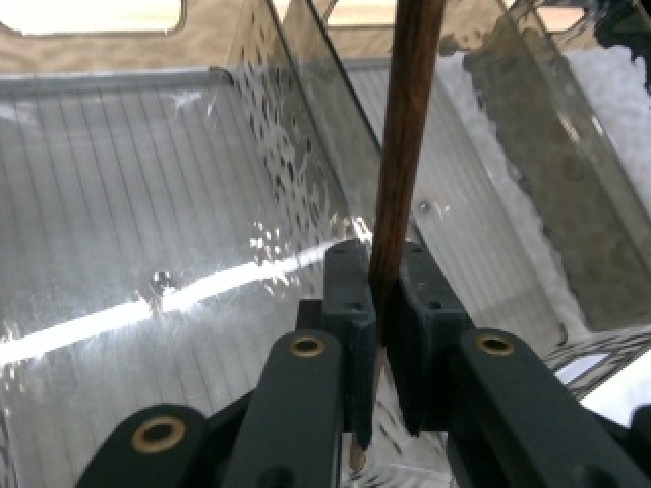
(1) need distance the spot at pixel (273, 175) to the bin floor at pixel (108, 204)
Answer in inches.
Solution: 3.5
(2) How far away from the viewer does the spot at pixel (273, 175) sit, in inches?
Solution: 10.3
(3) In terms of distance from the camera, does the spot at pixel (409, 108) exceed the bin floor at pixel (108, 204)?
Solution: no
(4) How far is the spot at pixel (373, 153) from where the picture was taken, in inches?
Solution: 8.6
(5) From this vantage point, how far off is the spot at pixel (237, 137), in inches?
Solution: 10.7
(6) Camera-wise, the spot at pixel (291, 64) or the spot at pixel (505, 181), which is closer?
Solution: spot at pixel (291, 64)
(7) i need the depth for the spot at pixel (94, 391)
Answer in inches.
Solution: 7.9
